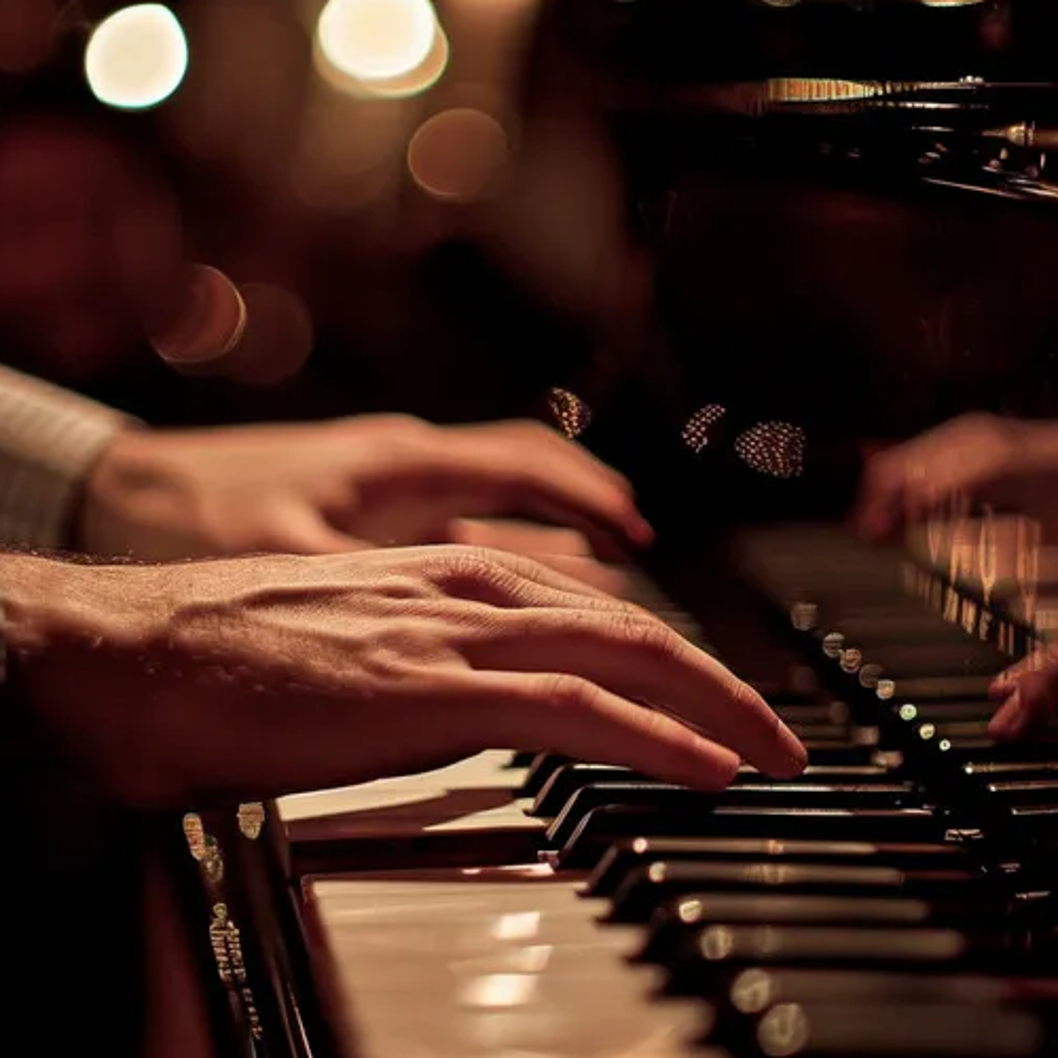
### Depth reading at the point at <980, 32> (mm)? Reply in plain English.
It's 714 mm away.

### Which is the far one, the point at <697, 297> or the point at <252, 587>? Reply in plain English.
The point at <697, 297> is the farther one.

### Tell me if the black piano key located at <735, 826> is nearer to the camera than 1000 mm.
yes

### What depth would a depth sensor at the camera report for the point at <295, 714> (mm)? Reply in plain English.
Approximately 611 mm.

